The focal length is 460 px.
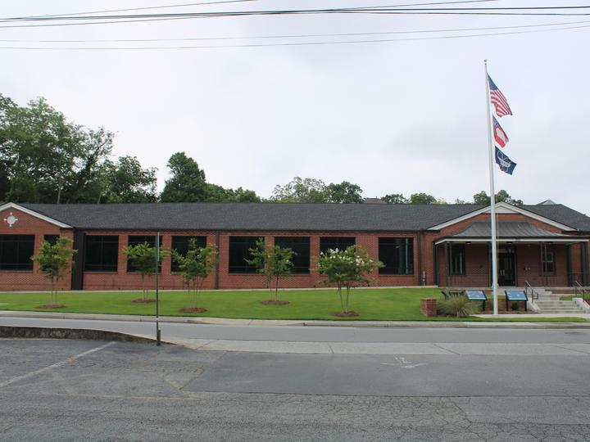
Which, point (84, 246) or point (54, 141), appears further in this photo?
point (54, 141)

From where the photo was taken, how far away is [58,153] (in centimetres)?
5906

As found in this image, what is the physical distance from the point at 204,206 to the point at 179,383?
97.6 ft

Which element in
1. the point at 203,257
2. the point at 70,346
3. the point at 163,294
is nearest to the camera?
the point at 70,346

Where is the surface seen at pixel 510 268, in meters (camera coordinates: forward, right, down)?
(30.78, 14.50, 3.16)

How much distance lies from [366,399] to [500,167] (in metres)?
15.8

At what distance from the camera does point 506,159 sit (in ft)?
64.0

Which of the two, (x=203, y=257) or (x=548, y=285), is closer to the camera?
(x=203, y=257)

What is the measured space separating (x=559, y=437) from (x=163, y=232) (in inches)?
1151

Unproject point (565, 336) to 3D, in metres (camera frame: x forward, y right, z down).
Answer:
(14.26, 8.43, 3.61)

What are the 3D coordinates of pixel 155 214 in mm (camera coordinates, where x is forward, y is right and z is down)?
(34688, -10575, -527)

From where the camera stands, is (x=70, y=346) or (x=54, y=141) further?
(x=54, y=141)

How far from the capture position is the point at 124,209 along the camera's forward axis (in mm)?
35719

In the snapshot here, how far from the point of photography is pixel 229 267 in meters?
31.3

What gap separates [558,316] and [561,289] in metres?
6.72

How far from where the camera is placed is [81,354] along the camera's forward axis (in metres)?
9.43

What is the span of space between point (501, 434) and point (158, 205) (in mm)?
34400

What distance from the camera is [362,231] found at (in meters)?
31.4

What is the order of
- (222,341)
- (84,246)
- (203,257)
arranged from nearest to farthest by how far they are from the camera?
(222,341), (203,257), (84,246)

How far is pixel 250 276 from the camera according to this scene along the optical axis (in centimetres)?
3105

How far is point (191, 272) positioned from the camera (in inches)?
853

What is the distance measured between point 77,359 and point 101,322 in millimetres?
8583

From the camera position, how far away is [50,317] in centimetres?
1847
